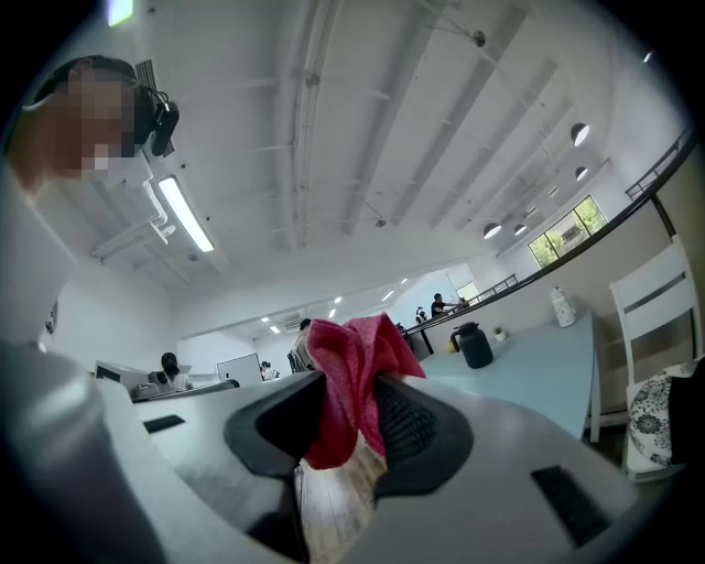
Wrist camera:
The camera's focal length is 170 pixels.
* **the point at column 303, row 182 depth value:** 2.1 metres
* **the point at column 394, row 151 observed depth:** 2.4 metres
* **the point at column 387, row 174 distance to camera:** 2.9 metres
